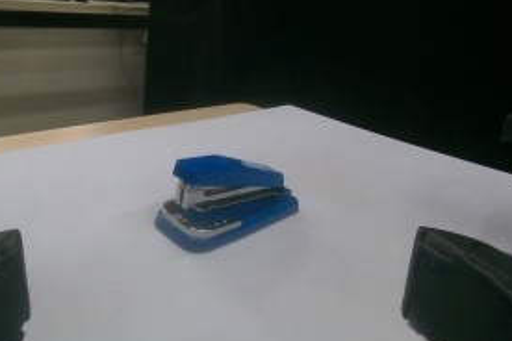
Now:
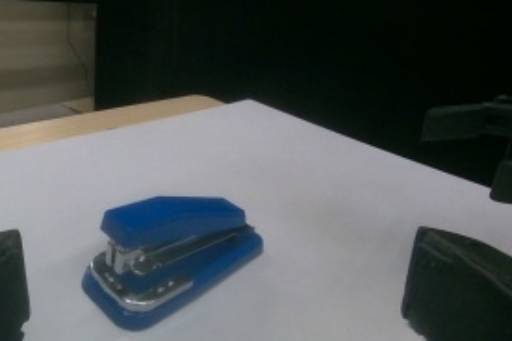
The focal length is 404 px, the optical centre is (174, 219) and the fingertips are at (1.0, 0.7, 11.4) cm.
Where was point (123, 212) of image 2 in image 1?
[190, 160]
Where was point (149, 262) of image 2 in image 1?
[207, 204]
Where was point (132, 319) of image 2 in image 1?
[194, 244]
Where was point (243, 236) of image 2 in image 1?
[282, 196]
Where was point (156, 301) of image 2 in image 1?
[214, 231]
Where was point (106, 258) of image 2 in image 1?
[175, 199]
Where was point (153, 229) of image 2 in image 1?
[213, 173]
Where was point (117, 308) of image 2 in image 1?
[183, 236]
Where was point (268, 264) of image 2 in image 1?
[303, 219]
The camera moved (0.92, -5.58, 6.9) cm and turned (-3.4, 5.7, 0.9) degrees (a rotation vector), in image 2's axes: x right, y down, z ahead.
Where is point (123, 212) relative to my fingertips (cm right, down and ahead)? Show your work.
Same point in image 1: (190, 160)
Lens distortion: small
Without the rotation = (190, 160) rotated by (3.4, -5.7, -0.9) degrees = (149, 135)
Parallax in y = 135 - 212 = -77 px
Pixels from centre = 135 - 219 = -84 px
Depth = (focal length * move down - pixels from centre * move ahead) / parallax = (404 * (-5.58) - (-84) * 6.9) / (-77) = (-2254.32 - (-579.6)) / (-77) = -1674.72 / (-77) = 21.7 cm
Right of the camera = (x - centre x) * depth / focal length = (123 - 174) * 21.7 / 404 = -2.7 cm
Down from the camera = (y - centre y) * depth / focal length = (212 - 219) * 21.7 / 404 = -0.4 cm
Offset = (right, down, depth) - fingertips = (-2.7, -0.4, 21.7) - (1.0, 0.7, 11.4) = (-3.7, -1.1, 10.3) cm
Between the fingers? no
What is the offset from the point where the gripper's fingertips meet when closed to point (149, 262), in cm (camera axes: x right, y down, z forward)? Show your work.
Same point in image 1: (207, 204)
Lens distortion: small
Without the rotation = (207, 204) rotated by (3.4, -5.7, -0.9) degrees = (166, 180)
Parallax in y = 180 - 262 = -82 px
Pixels from centre = 180 - 219 = -39 px
Depth = (focal length * move down - pixels from centre * move ahead) / parallax = (404 * (-5.58) - (-39) * 6.9) / (-82) = (-2254.32 - (-269.1)) / (-82) = -1985.22 / (-82) = 24.2 cm
Right of the camera = (x - centre x) * depth / focal length = (149 - 174) * 24.2 / 404 = -1.5 cm
Down from the camera = (y - centre y) * depth / focal length = (262 - 219) * 24.2 / 404 = 2.6 cm
Offset = (right, down, depth) - fingertips = (-1.5, 2.6, 24.2) - (1.0, 0.7, 11.4) = (-2.5, 1.9, 12.8) cm
Between the fingers? no
